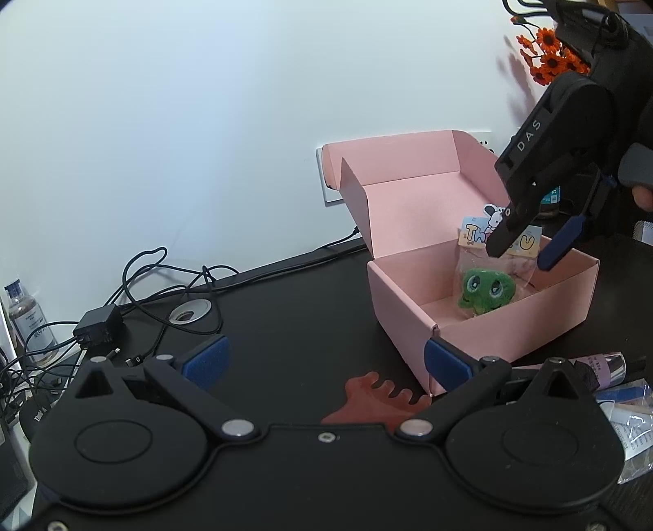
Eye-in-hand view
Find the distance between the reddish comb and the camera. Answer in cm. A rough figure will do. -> ~18 centimetres.
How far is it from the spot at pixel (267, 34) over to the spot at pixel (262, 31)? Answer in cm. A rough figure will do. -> ~1 centimetre.
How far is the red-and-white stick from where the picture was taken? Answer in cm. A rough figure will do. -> This photo doesn't show any red-and-white stick.
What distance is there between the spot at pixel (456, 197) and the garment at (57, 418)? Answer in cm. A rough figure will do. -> I can't tell, because I don't see any garment.
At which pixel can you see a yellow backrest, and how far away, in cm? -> I'd need a view that shows the yellow backrest, and this one doesn't.
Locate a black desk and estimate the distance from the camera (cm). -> (285, 310), 33 centimetres
